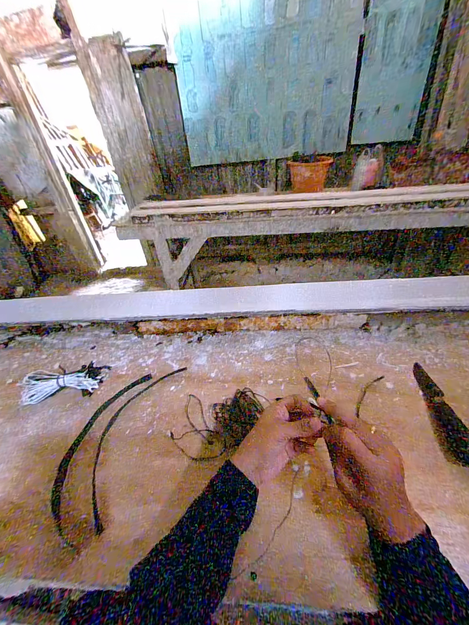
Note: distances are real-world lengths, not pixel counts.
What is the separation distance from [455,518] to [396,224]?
4.151ft

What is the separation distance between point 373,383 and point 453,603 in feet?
0.934

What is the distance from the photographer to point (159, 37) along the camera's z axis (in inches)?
68.14

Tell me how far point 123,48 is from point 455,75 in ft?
6.530

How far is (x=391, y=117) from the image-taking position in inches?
71.35

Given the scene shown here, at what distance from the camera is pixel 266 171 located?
2147 millimetres

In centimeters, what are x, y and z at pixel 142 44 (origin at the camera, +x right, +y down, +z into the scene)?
(-58.5, -169.7, 166.8)

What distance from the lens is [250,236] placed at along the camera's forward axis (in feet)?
4.958

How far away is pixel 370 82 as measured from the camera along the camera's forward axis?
1.759 metres

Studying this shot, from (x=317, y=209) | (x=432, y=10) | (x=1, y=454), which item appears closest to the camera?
(x=1, y=454)

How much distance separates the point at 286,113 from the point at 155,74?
964 mm

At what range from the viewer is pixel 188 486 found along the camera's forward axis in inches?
14.80

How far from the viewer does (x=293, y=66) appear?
1.794 meters

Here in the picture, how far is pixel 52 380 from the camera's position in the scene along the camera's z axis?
509 mm

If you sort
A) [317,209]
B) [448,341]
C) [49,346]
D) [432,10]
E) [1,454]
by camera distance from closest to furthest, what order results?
[1,454], [448,341], [49,346], [317,209], [432,10]

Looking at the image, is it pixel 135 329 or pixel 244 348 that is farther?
pixel 135 329

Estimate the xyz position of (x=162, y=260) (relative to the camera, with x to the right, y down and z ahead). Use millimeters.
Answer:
(-429, -312, 1566)

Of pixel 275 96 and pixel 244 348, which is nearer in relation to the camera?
pixel 244 348

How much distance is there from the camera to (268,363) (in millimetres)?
567

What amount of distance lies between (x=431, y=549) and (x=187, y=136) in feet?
8.297

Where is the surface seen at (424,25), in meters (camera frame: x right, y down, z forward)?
(1.171, -1.774, 1.624)

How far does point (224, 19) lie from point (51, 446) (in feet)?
8.069

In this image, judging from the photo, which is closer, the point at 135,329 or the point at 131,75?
the point at 135,329
